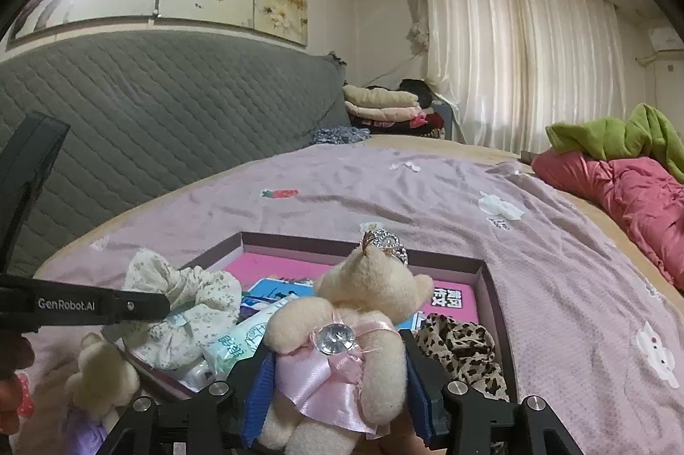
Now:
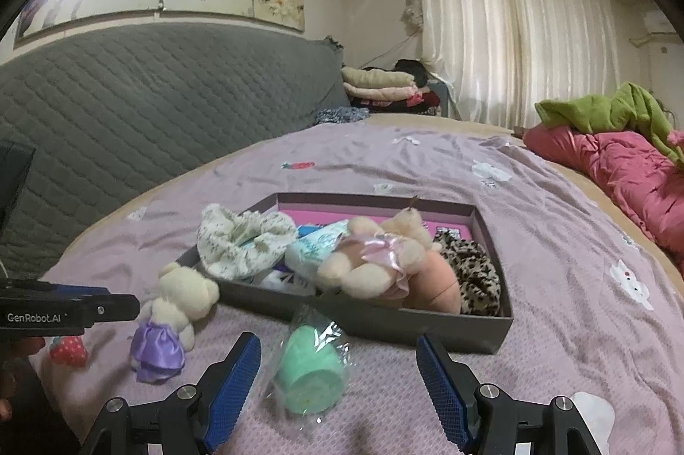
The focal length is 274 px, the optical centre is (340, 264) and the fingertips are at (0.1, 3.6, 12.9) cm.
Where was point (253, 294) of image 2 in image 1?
[174, 391]
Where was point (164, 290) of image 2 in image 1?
[82, 369]
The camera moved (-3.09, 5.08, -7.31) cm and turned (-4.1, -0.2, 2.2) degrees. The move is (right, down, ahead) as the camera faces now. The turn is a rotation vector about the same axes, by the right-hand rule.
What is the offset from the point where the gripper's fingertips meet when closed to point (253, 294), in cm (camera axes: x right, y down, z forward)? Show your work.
Match in image 1: (174, 391)
Lens distortion: too large to triangulate
Depth ≈ 20.7 cm
Right of the camera ≈ -6.9 cm
Down from the camera ≈ 2.4 cm
From the fingertips = (right, down, depth) - fingertips = (-6.9, 2.4, 20.7) - (0.1, 3.6, 12.9) = (-7.0, -1.2, 7.8) cm
Would the fingertips close on that exact spot? no
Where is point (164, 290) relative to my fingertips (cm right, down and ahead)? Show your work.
Match in image 1: (82, 369)
Lens distortion: too large to triangulate
Depth ≈ 19.9 cm
Right of the camera ≈ -15.1 cm
Down from the camera ≈ 2.3 cm
From the fingertips = (right, down, depth) - fingertips = (-15.1, 2.3, 19.9) - (0.1, 3.6, 12.9) = (-15.2, -1.3, 7.0) cm
Would the fingertips close on that exact spot? no
